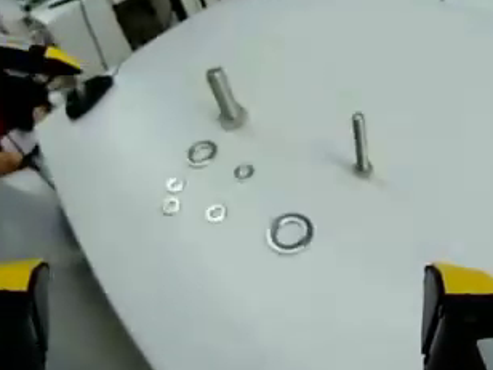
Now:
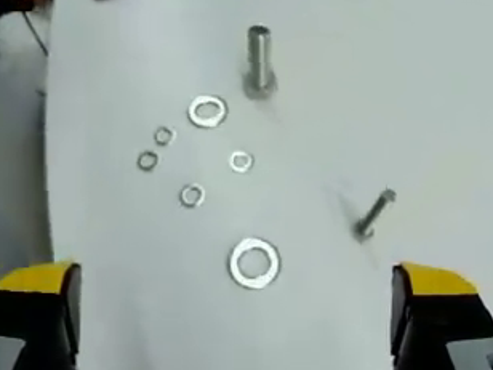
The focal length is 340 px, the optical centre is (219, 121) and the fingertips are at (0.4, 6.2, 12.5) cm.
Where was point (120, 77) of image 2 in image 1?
[120, 163]
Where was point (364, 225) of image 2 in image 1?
[359, 163]
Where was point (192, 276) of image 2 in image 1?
[246, 266]
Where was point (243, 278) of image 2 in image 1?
[286, 248]
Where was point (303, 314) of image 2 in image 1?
[349, 250]
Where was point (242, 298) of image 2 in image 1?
[292, 263]
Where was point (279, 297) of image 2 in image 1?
[324, 250]
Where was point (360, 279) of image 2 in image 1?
[381, 208]
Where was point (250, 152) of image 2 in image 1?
[247, 164]
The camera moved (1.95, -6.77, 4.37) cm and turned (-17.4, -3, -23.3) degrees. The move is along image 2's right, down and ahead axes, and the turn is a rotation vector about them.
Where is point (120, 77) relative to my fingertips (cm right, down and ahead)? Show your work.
Same point in image 1: (120, 163)
Lens distortion: small
With the camera's turn undone = (120, 163) rotated by (17.4, 3, 23.3) degrees = (149, 22)
Disparity in y = 22 - 77 = -55 px
Pixels from centre = 22 - 121 = -99 px
Depth = (focal length × move down - pixels from centre × move ahead) / disparity = (340 × (-6.77) - (-99) × 4.37) / (-55) = (-2301.8 - (-432.63)) / (-55) = -1869.17 / (-55) = 34.0 cm
Right of the camera ≈ -10.2 cm
Down from the camera ≈ -4.6 cm
Offset = (right, down, depth) - fingertips = (-10.2, -4.6, 34.0) - (0.4, 6.2, 12.5) = (-10.6, -10.8, 21.5) cm
If I closed now, would that point be between the fingertips? no
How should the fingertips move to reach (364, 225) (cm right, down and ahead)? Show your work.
Same point in image 1: (359, 163)
Lens distortion: large, but it mostly cancels out here
With the camera's turn undone = (359, 163) rotated by (17.4, 3, 23.3) degrees = (370, 118)
Disparity in y = 118 - 225 = -107 px
Pixels from centre = 118 - 121 = -3 px
Depth = (focal length × move down - pixels from centre × move ahead) / disparity = (340 × (-6.77) - (-3) × 4.37) / (-107) = (-2301.8 - (-13.11)) / (-107) = -2288.69 / (-107) = 21.4 cm
Right of the camera ≈ 10.1 cm
Down from the camera ≈ 7.2 cm
Offset = (right, down, depth) - fingertips = (10.1, 7.2, 21.4) - (0.4, 6.2, 12.5) = (9.7, 1.0, 8.9) cm
If I closed now, would that point be between the fingertips? no
